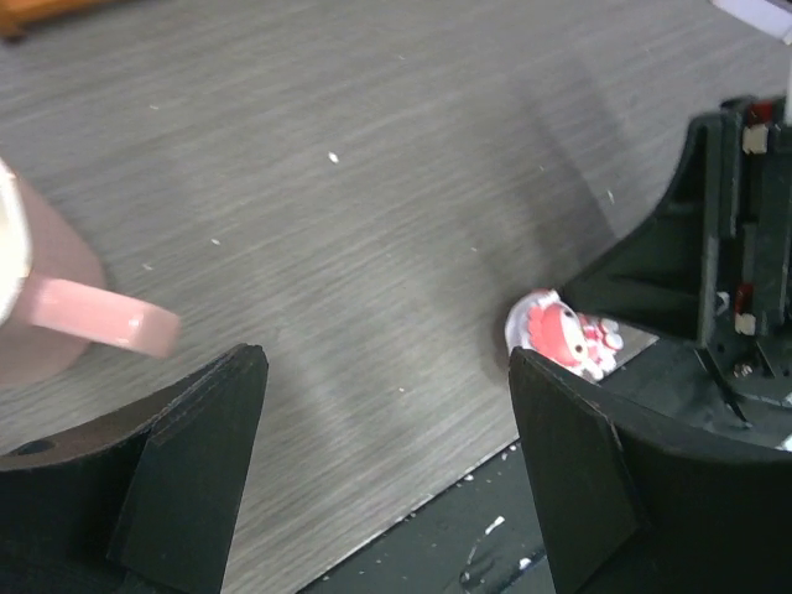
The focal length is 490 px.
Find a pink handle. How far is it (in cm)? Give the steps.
Position in the image: (94, 314)
Edges: (99, 341), (112, 293)
Apparent size = √((112 - 99)² + (341 - 293)²) = 50 px
Actual size ≈ 1.4 cm
Depth = focal length × actual size / apparent size = 490 × 1.4 / 50 = 13.7 cm
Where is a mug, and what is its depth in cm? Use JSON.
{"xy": [58, 309], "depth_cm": 13.8}
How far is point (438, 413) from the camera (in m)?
0.266
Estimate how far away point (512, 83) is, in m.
0.316
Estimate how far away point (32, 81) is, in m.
0.236
